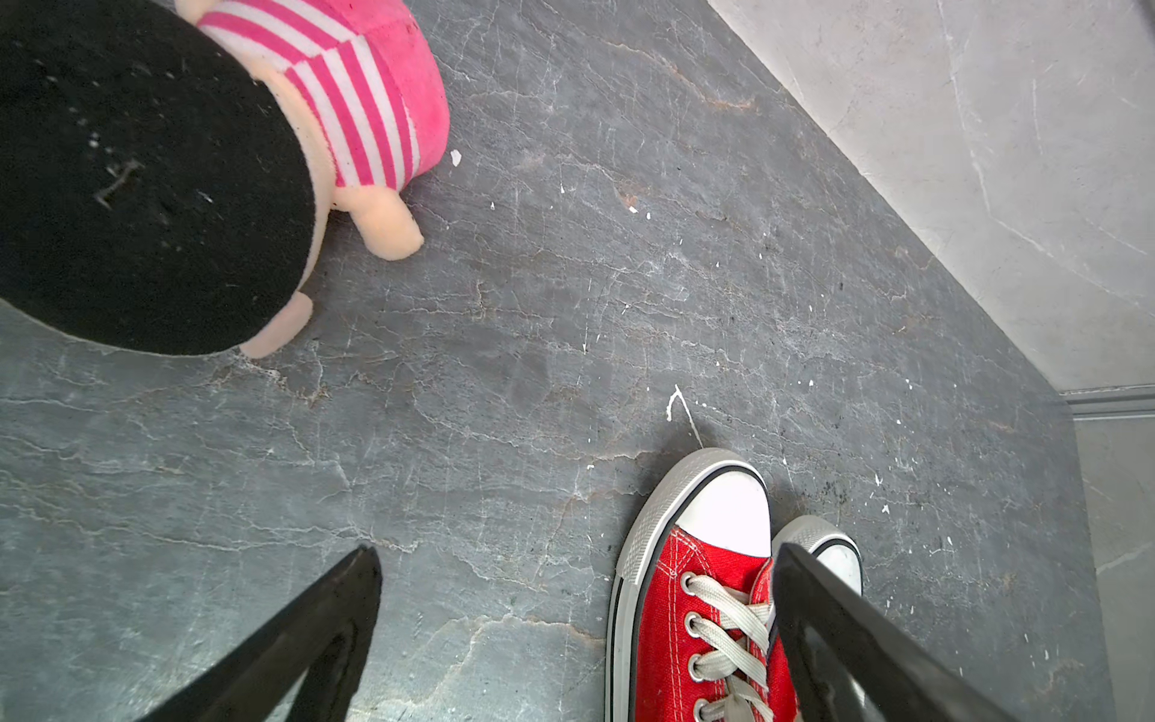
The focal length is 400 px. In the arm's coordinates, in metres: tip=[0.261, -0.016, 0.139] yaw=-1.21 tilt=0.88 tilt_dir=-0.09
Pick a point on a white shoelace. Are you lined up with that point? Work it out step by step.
White shoelace: at (743, 618)
Where the gripper would land, going straight down: (459, 523)
Offset right in the image ≈ 0.132 m
Offset up in the image ≈ -0.044 m
Image right, in the arm's axes = (cos(yaw), sin(yaw)) = (cos(-1.21), sin(-1.21)) = (0.353, -0.936)
Image up, in the arm's axes = (-sin(yaw), cos(yaw)) = (0.936, 0.353)
Move = offset right × image right + offset up × image up = 0.132 × (0.353, -0.936) + (-0.044) × (0.936, 0.353) = (0.005, -0.139) m
Goal = tip + move = (0.261, -0.016) + (0.005, -0.139) = (0.266, -0.155) m
Distance to move = √(0.005² + (-0.139)²) = 0.139 m
Lined up (within 0.02 m)? 0.139 ≥ 0.02, so no
